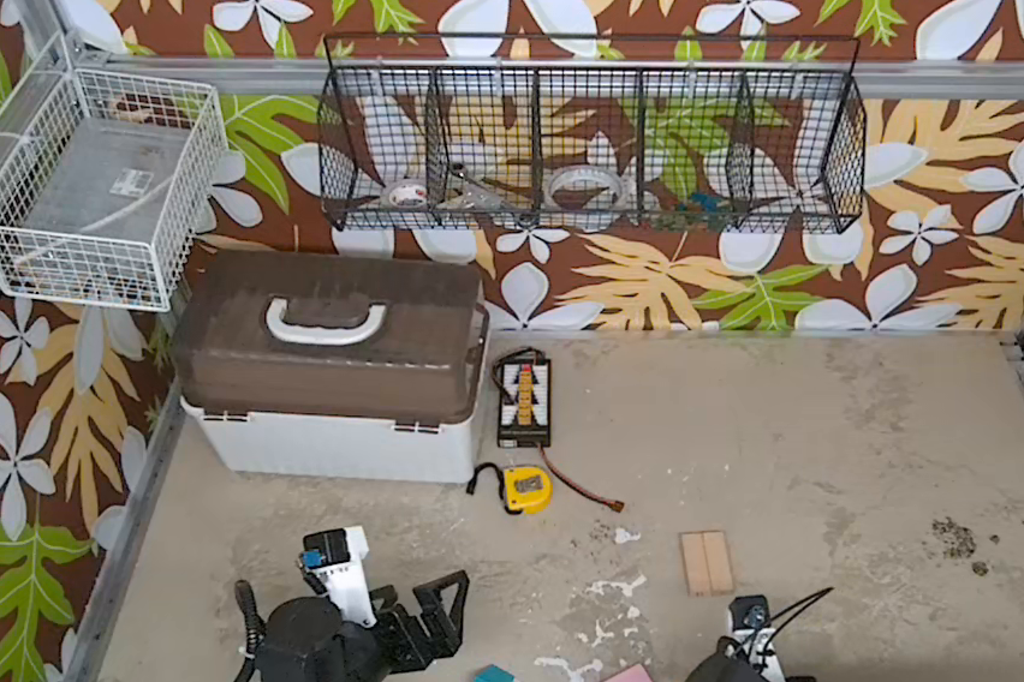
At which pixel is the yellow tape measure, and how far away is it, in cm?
(528, 490), 104.4 cm
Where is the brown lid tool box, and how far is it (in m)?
(289, 363), 0.916 m
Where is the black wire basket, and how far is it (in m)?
(540, 132), 0.986 m
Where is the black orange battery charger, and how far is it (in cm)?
(523, 386), 115.1 cm
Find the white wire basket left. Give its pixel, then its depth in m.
(94, 187), 0.869 m
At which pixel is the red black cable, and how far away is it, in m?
(618, 506), 1.055 m
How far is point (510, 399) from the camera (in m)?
1.132
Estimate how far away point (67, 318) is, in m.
0.968
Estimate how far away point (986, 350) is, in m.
1.233
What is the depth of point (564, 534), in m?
1.028
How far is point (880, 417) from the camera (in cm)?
114.7
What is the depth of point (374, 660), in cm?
75.6
